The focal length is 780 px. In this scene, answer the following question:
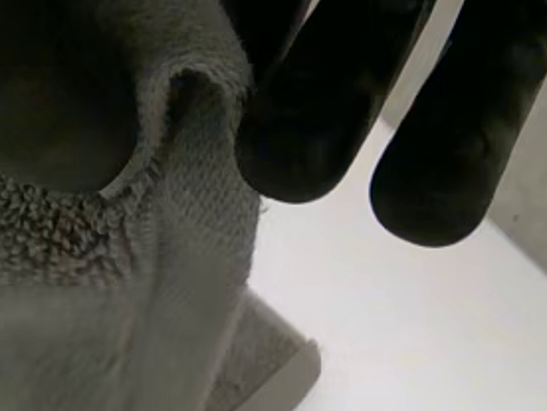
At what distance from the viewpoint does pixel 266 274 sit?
43.1 cm

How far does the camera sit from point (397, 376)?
43.7 centimetres

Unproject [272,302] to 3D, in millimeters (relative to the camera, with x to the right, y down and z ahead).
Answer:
(-1, 51, 414)

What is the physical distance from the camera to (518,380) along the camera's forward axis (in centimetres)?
52.3

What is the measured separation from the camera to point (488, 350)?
1.734 ft

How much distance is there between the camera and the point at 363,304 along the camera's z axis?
472 millimetres

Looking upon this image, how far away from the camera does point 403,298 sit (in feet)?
1.66

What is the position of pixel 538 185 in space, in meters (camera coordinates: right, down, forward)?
(0.221, -0.016, 0.688)

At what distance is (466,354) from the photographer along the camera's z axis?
19.92 inches

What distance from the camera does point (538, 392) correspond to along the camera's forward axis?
0.53 m

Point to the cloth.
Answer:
[18,235]
